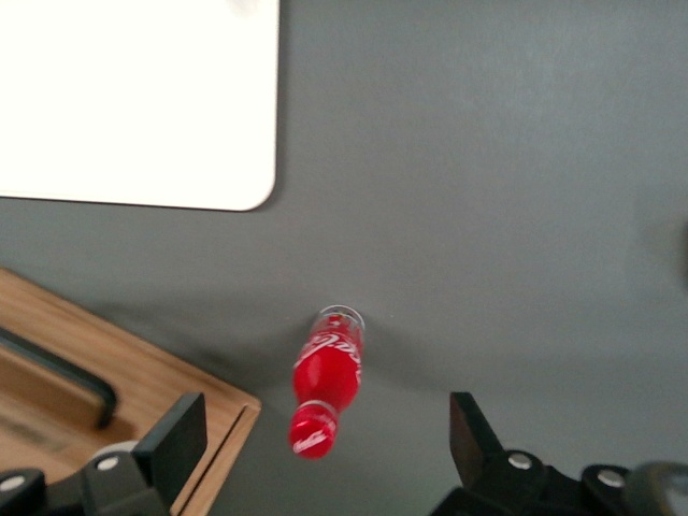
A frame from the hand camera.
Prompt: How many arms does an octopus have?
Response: An octopus has eight arms.

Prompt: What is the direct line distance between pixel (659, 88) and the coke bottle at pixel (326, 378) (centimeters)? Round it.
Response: 39 cm.

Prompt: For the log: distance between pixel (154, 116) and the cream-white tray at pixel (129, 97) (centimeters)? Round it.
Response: 3 cm.

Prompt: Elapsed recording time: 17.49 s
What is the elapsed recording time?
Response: The elapsed recording time is 17.49 s.

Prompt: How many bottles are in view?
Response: There is one bottle in view.

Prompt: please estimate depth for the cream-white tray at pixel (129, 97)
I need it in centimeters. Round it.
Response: 39 cm.

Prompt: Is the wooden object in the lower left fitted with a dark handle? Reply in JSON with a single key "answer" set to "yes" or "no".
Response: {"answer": "yes"}

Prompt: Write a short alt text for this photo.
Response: A small red bottle lies on a grey surface near a wooden object and a white panel, with black gripper jaws at the bottom edge.

